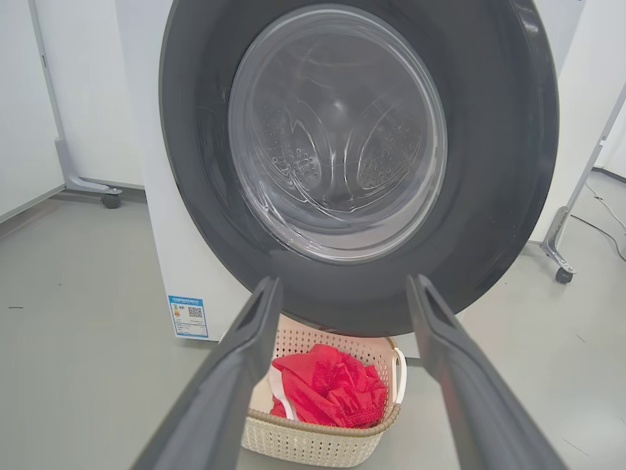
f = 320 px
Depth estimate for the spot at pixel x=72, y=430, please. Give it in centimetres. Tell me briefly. The estimated depth of the spot at pixel x=72, y=430 from the camera is 46.7 centimetres.
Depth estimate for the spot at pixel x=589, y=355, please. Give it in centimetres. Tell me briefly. The estimated depth of the spot at pixel x=589, y=355 from the camera is 61.5 centimetres.
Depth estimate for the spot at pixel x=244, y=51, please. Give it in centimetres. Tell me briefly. The estimated depth of the spot at pixel x=244, y=51 from the camera is 35.6 centimetres.
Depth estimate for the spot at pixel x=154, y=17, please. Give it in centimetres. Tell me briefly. The estimated depth of the spot at pixel x=154, y=17 from the camera is 34.9 centimetres.
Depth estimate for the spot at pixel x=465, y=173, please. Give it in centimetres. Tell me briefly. The estimated depth of the spot at pixel x=465, y=173 from the camera is 28.3 centimetres.
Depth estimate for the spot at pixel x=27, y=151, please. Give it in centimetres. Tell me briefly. The estimated depth of the spot at pixel x=27, y=151 from the camera is 84.9 centimetres.
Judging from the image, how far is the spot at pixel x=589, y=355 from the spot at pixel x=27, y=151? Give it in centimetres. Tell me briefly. Going straight from the spot at pixel x=589, y=355 to the spot at pixel x=27, y=151 covers 142.5 centimetres.
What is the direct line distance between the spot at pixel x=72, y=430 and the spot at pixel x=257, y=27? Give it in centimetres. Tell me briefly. distance from the spot at pixel x=72, y=430 to the spot at pixel x=257, y=27 is roughly 59.1 centimetres
